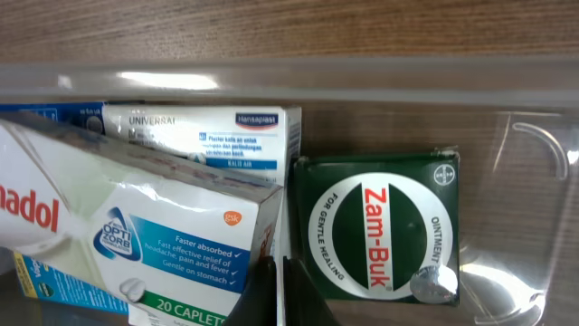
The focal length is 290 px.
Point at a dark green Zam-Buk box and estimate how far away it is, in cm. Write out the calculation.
Location: (378, 200)
Edge pixels: (300, 227), (458, 227)
Size in pixels = 458 − 300 = 158 px
Real size ≈ 6.1 cm
Distance from the camera = focal length × real size ÷ size in pixels = 290 × 6.1 ÷ 158 = 11.2 cm
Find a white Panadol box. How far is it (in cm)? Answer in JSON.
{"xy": [149, 222], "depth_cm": 9.6}
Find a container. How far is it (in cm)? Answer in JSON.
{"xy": [491, 105], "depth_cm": 12.6}
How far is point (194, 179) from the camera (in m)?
0.096
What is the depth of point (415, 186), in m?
0.108
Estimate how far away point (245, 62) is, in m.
0.146
